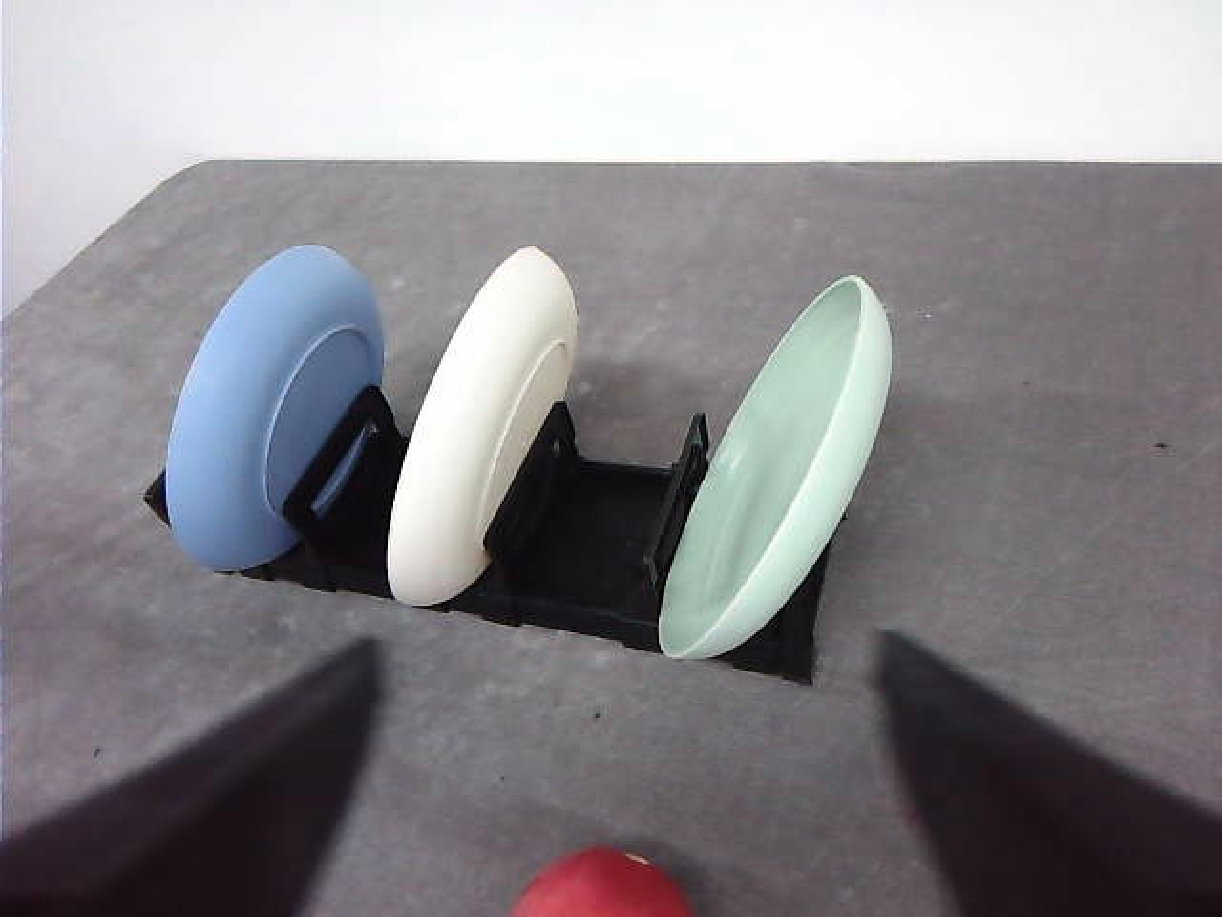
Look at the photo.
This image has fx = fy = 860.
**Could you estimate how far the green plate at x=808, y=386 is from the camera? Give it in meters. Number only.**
0.460

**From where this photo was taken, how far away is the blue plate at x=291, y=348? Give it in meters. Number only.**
0.455

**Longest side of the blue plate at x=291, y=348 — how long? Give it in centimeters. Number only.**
18.3

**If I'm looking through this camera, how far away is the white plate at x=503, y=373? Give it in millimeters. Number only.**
396

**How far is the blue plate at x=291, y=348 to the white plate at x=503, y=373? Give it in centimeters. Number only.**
13.5

